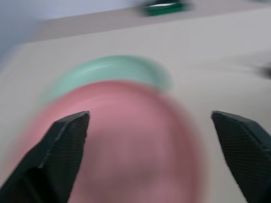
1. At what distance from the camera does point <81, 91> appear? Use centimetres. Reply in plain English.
Roughly 22.9 centimetres from the viewpoint.
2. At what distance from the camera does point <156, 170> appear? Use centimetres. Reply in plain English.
Roughly 17.4 centimetres from the viewpoint.
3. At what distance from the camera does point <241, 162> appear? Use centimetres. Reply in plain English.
Roughly 7.4 centimetres from the viewpoint.
